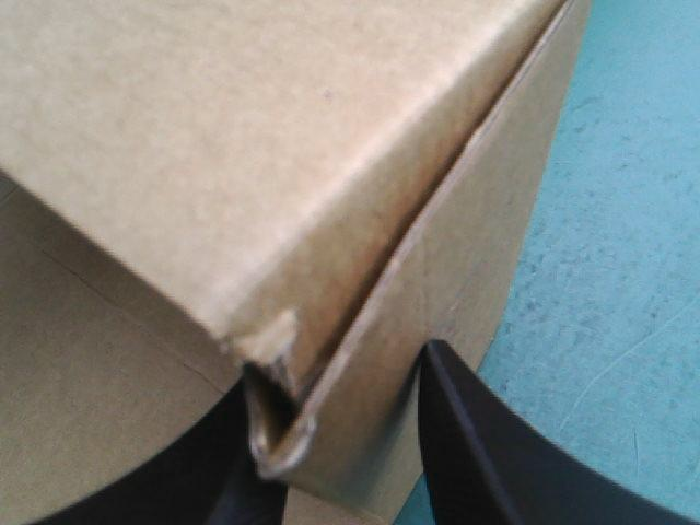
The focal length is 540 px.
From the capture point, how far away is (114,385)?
0.27 metres

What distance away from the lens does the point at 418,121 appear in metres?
0.07

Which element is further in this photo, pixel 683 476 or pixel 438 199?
pixel 683 476

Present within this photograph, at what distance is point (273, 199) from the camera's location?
0.07m

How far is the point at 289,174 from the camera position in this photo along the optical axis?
0.07 metres

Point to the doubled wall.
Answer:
(219, 131)

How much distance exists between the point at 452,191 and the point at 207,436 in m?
0.05

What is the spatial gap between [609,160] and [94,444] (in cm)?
29.0

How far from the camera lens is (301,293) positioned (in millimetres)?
65

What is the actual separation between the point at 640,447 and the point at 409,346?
0.17 metres

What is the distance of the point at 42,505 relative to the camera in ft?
0.81

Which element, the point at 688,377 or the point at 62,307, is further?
the point at 62,307

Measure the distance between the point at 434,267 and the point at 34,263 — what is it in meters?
0.29

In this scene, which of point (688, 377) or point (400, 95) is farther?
point (688, 377)

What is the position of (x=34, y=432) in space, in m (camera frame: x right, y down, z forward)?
(-0.151, 0.094, 0.262)

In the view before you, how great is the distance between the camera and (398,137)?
7.1 centimetres

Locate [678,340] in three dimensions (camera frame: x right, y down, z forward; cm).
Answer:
(14.4, 4.5, 23.9)

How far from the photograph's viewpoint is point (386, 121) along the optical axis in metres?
0.07
